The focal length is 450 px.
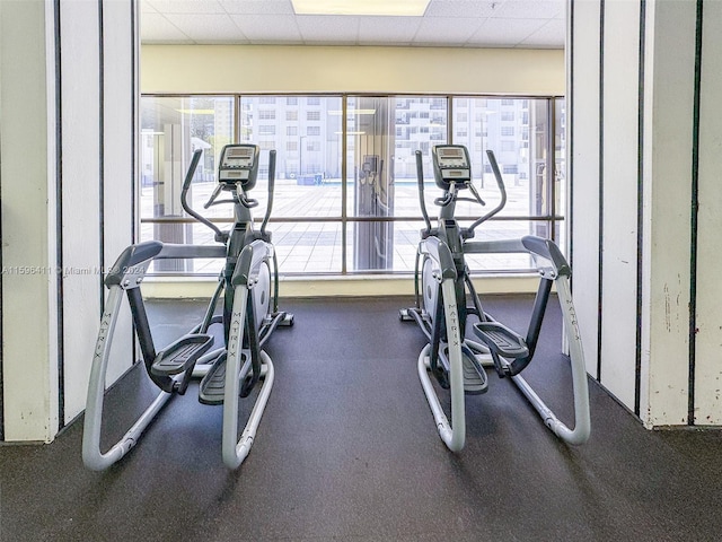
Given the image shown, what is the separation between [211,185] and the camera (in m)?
5.62

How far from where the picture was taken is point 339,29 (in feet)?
15.3

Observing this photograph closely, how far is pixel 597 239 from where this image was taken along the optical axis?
287 cm

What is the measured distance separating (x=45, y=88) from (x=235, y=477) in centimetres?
198

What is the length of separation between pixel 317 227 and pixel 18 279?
3.63m

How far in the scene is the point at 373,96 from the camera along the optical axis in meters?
5.29

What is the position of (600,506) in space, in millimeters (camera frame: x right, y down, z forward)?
(925, 908, 1739)

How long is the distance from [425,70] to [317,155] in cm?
159

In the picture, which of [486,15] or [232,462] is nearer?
[232,462]

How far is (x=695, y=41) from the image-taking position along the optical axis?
7.35ft

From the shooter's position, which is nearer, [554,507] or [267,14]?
[554,507]

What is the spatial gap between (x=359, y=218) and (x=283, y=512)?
13.4 ft

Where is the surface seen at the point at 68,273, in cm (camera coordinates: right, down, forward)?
(-151, 1, 232)

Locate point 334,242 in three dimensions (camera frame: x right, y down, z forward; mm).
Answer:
(-327, -355, 5562)

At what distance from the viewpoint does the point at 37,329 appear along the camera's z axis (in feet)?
7.04

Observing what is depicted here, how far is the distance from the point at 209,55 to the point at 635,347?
16.4ft

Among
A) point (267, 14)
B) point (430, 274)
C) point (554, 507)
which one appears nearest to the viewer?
point (554, 507)

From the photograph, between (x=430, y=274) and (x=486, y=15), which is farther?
(x=486, y=15)

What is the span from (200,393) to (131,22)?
249 cm

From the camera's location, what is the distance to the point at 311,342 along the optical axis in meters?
3.77

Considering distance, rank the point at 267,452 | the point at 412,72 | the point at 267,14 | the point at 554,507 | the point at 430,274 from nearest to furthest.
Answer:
the point at 554,507
the point at 267,452
the point at 430,274
the point at 267,14
the point at 412,72

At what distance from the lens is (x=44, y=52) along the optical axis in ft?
6.84

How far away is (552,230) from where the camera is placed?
5.68m
